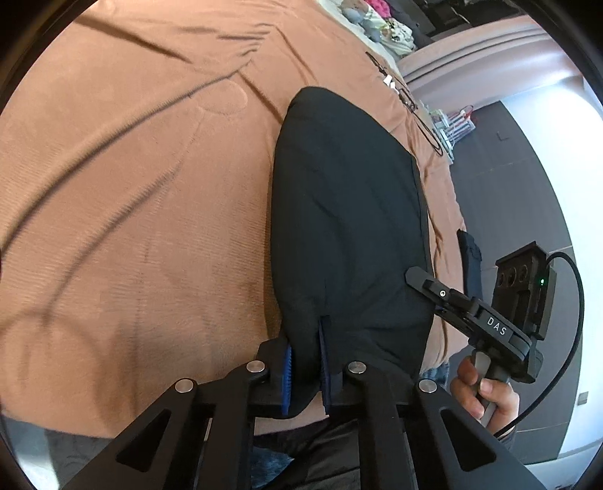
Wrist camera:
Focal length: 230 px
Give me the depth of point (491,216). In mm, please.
Approx. 1114mm.
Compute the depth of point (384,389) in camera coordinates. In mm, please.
Approx. 60mm.
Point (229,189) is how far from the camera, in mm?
Approx. 130mm.
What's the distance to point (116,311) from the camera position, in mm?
Approx. 73mm.
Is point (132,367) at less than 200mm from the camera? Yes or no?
Yes.
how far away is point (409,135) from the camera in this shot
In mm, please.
Approx. 443mm.
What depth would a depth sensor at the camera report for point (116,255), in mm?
Approx. 79mm.
